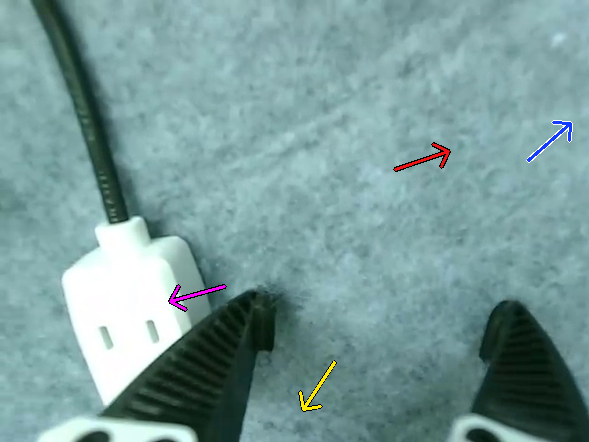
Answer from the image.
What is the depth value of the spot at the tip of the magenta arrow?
10.6 cm
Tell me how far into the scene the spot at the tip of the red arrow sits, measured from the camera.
10.1 cm
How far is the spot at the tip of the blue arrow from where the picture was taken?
9.7 cm
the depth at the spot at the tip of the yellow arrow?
13.5 cm
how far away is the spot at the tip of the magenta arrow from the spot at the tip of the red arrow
7.9 cm
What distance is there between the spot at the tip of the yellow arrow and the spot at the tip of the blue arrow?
11.1 cm
